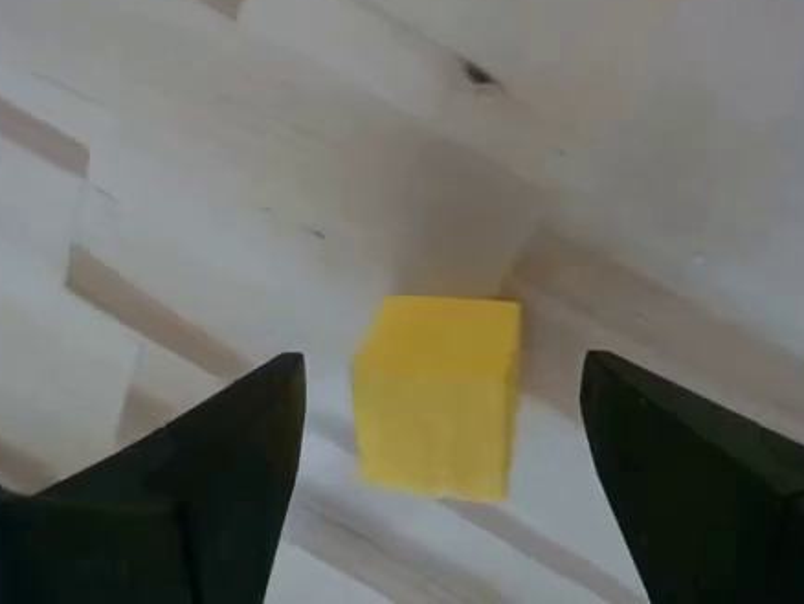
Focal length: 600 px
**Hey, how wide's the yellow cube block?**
29mm

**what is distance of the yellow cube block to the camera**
103mm

